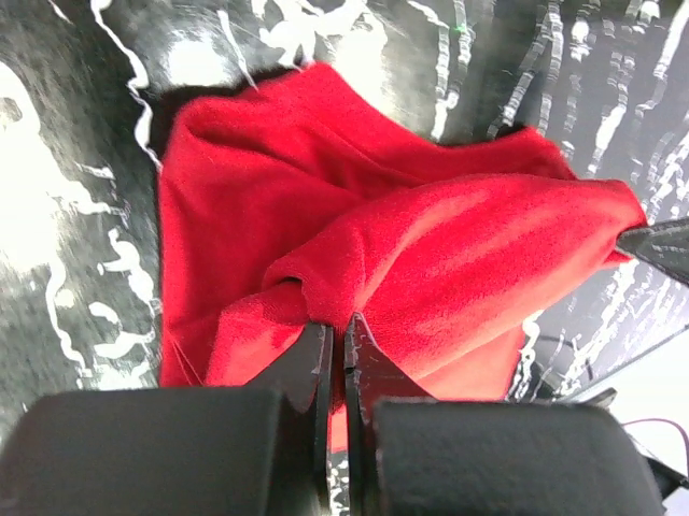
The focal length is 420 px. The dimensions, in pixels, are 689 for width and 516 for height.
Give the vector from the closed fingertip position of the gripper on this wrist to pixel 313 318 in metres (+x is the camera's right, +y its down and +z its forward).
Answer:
(-0.008, -0.003, -0.026)

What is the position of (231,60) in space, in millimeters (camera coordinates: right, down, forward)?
(-41, -73, 151)

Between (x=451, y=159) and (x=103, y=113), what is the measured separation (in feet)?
0.512

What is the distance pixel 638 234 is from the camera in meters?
0.253

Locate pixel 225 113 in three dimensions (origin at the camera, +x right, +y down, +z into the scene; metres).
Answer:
(-0.045, -0.055, 0.155)

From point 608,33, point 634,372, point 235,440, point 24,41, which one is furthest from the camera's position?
point 634,372

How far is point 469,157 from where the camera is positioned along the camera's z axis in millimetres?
222

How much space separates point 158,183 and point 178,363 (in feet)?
0.298

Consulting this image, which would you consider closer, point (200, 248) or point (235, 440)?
point (235, 440)

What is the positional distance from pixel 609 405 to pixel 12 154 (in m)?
0.775

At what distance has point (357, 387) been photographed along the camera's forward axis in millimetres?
76

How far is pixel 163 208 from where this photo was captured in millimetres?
165

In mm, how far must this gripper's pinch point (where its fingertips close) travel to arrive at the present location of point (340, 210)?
53

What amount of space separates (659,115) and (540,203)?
0.183 m

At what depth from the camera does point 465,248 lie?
17.4cm

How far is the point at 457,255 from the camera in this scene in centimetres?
17.2

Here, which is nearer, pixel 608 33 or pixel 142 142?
pixel 142 142

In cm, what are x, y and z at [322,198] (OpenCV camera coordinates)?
(-1.0, -2.7, 18.1)

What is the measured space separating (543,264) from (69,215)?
0.658 feet

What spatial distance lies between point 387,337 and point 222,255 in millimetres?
79

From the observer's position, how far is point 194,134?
155mm

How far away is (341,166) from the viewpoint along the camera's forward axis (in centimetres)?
18.6

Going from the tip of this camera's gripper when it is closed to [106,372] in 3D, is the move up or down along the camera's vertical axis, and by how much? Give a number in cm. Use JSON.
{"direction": "down", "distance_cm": 3.2}

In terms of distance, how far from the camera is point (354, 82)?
6.99 inches

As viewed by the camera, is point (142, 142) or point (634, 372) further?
point (634, 372)

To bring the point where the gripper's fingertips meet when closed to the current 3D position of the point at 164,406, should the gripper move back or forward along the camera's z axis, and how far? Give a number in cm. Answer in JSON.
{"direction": "back", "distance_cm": 11.7}

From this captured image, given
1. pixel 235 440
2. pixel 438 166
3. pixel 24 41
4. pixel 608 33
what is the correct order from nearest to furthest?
pixel 235 440 < pixel 24 41 < pixel 438 166 < pixel 608 33
